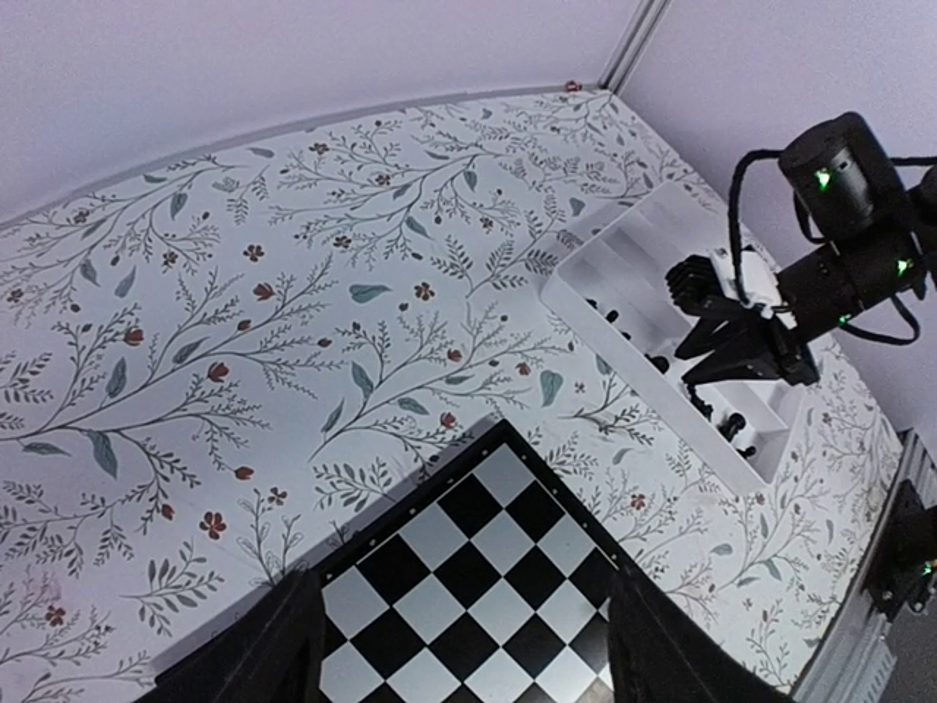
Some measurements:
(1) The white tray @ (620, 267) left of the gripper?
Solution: No.
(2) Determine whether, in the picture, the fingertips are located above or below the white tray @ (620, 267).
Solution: Below.
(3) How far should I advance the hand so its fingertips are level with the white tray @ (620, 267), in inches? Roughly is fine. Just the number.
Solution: 15
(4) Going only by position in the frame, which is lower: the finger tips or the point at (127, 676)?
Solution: The point at (127, 676).
